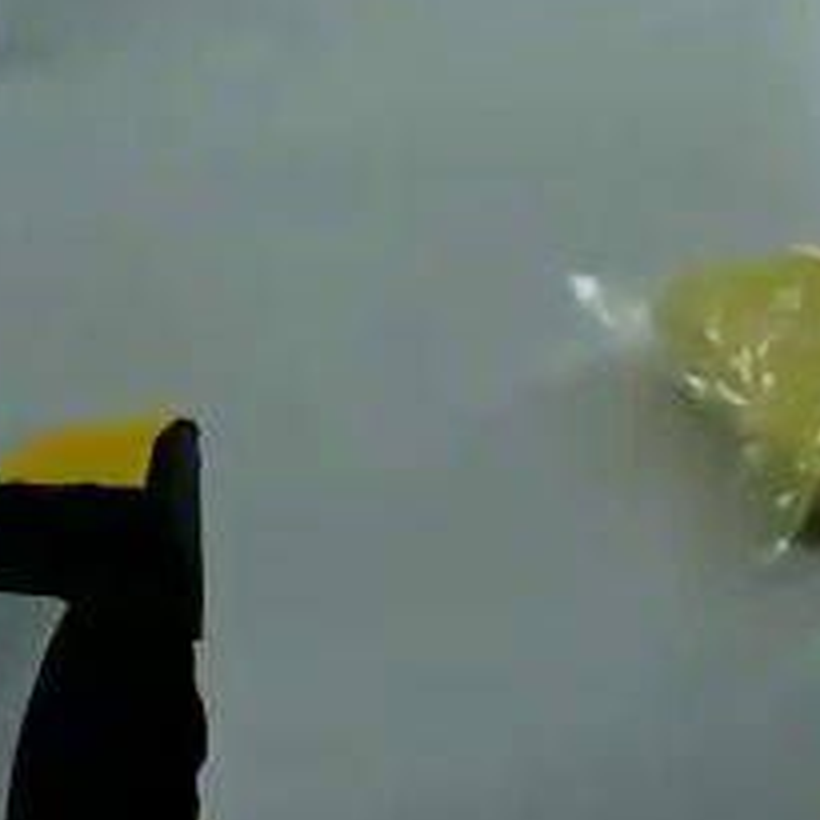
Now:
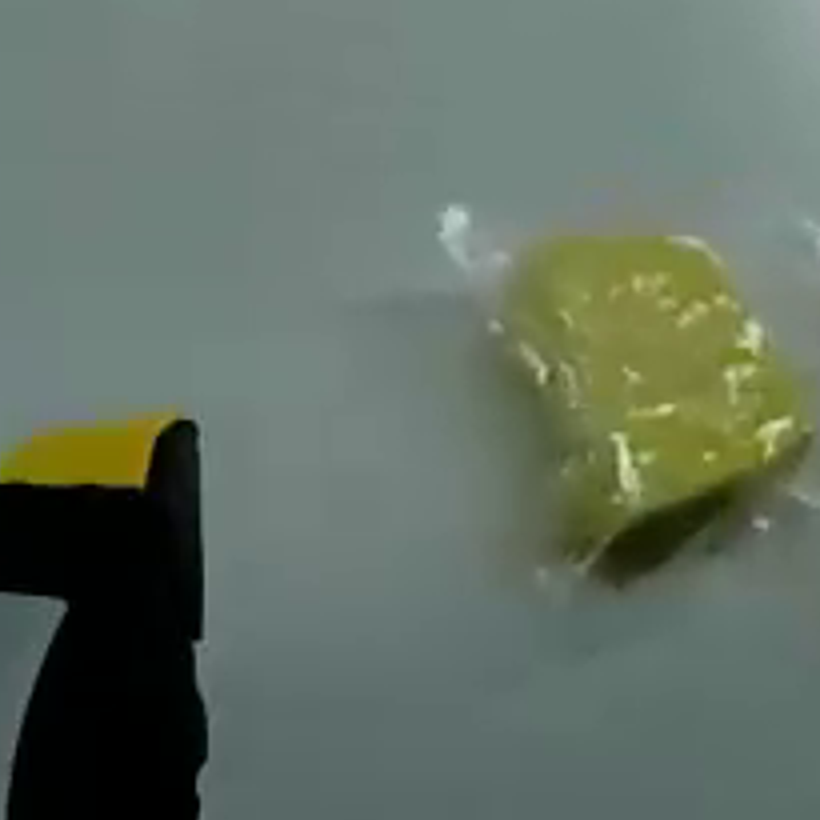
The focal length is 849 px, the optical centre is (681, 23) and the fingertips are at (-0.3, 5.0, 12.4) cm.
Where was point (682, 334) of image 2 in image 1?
out of view
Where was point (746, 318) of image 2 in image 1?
out of view
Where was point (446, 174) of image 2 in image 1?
[564, 262]
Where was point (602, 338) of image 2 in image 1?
[753, 348]
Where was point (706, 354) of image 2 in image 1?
out of view
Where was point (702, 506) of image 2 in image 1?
out of view
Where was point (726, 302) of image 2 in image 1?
out of view
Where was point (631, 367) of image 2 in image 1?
[787, 366]
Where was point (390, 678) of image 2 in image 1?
[626, 680]
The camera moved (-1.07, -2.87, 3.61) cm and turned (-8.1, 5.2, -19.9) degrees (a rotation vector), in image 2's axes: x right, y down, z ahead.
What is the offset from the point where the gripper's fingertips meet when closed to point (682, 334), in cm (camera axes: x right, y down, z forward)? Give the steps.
Same point in image 1: out of view, so can't triangulate
Estimated depth ≈ 23.9 cm
Right of the camera ≈ 0.0 cm
Down from the camera ≈ 9.2 cm
Offset = (right, down, depth) - fingertips = (0.0, 9.2, 23.9) - (-0.3, 5.0, 12.4) = (0.3, 4.2, 11.5) cm
Between the fingers? no
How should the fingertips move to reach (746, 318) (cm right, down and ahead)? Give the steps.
Same point in image 1: out of view, so can't triangulate
Estimated depth ≈ 25.7 cm
Right of the camera ≈ 2.0 cm
Down from the camera ≈ 9.3 cm
Offset = (right, down, depth) - fingertips = (2.0, 9.3, 25.7) - (-0.3, 5.0, 12.4) = (2.3, 4.3, 13.3) cm
Between the fingers? no
